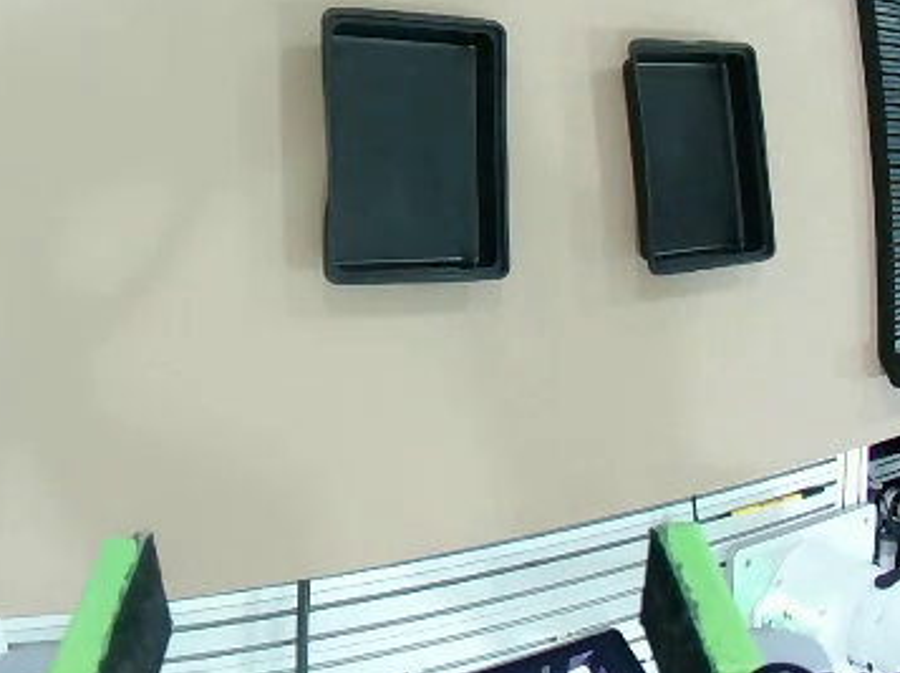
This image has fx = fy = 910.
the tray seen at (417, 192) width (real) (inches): 5.1
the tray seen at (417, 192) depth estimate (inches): 26.0
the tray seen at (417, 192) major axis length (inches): 7.5
